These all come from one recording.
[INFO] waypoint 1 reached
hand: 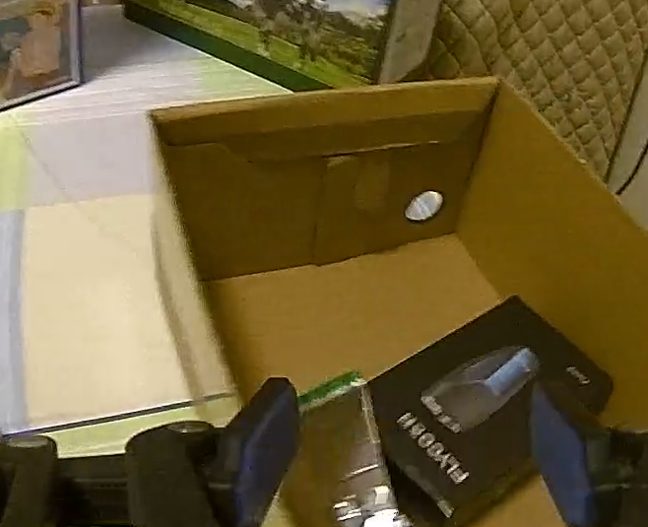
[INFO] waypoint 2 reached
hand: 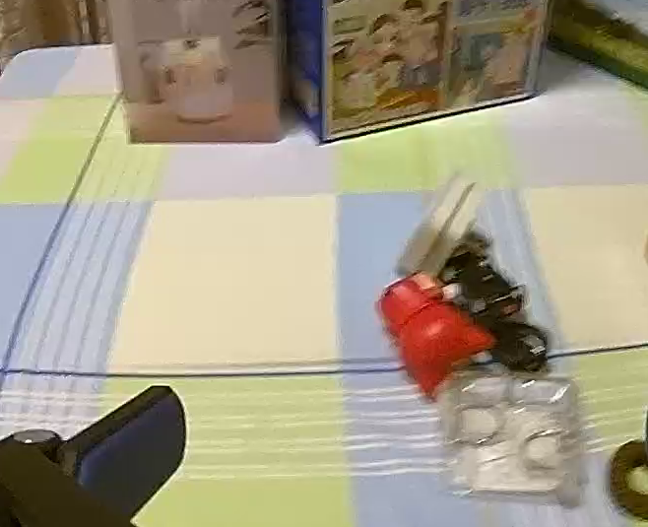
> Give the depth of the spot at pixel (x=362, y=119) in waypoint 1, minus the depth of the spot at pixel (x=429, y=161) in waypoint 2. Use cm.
-20.5 cm
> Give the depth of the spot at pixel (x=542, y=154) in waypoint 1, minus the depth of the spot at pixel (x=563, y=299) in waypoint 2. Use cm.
-8.3 cm
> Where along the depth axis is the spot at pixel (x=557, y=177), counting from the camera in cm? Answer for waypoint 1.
39.8 cm
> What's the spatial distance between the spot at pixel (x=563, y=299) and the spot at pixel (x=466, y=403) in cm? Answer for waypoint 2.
12.1 cm
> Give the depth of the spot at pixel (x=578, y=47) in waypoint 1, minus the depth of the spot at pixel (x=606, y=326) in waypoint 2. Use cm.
37.7 cm
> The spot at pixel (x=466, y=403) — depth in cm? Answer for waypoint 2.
42.4 cm
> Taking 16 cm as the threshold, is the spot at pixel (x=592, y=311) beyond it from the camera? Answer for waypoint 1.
Yes
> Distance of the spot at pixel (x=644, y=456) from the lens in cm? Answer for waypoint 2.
37.7 cm
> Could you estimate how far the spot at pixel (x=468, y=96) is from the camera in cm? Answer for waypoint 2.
65.8 cm
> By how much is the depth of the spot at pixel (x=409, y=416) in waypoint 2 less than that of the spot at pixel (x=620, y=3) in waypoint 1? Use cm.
40.1 cm
